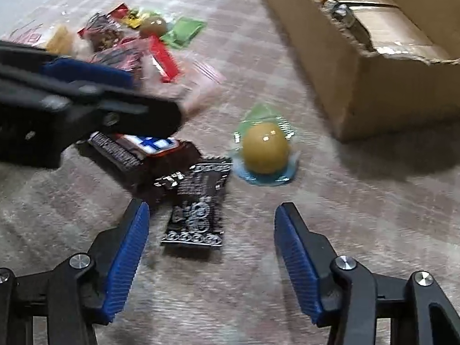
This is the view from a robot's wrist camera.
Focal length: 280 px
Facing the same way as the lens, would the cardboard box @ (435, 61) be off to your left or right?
Right.
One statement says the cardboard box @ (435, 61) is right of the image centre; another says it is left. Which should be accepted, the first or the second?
The first.
